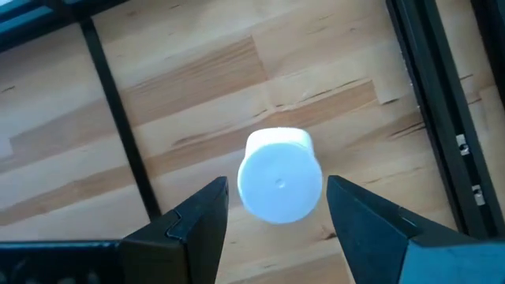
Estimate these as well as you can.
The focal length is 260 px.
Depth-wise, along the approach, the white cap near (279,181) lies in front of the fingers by 0.4 in.
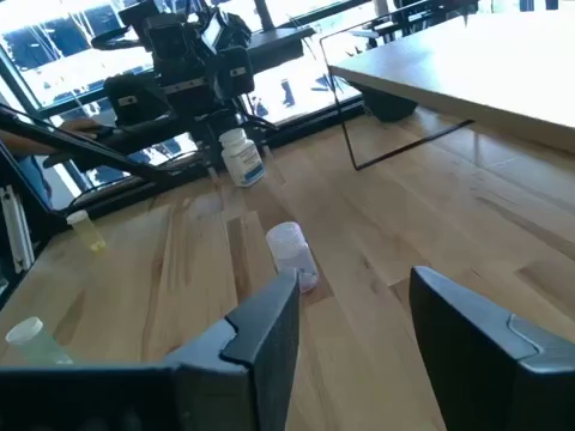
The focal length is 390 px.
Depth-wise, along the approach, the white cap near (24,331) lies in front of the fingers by 7.0 in.
